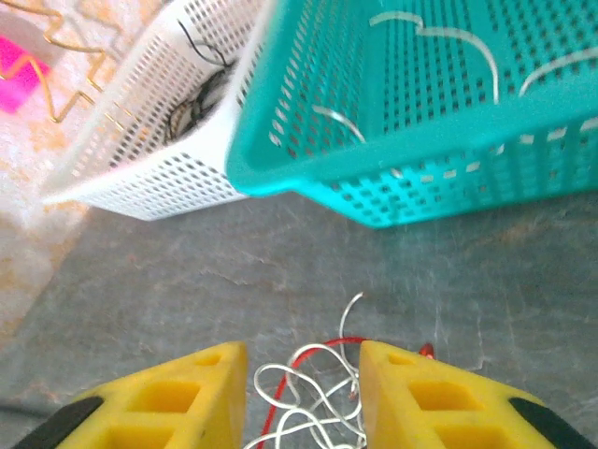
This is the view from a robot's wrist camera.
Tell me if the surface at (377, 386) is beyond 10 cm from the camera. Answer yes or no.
no
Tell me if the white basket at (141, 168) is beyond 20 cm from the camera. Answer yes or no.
yes
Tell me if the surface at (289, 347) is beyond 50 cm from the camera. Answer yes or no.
no
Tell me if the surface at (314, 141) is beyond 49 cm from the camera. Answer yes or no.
no
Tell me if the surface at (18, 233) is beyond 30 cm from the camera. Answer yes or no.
yes
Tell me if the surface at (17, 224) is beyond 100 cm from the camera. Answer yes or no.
no
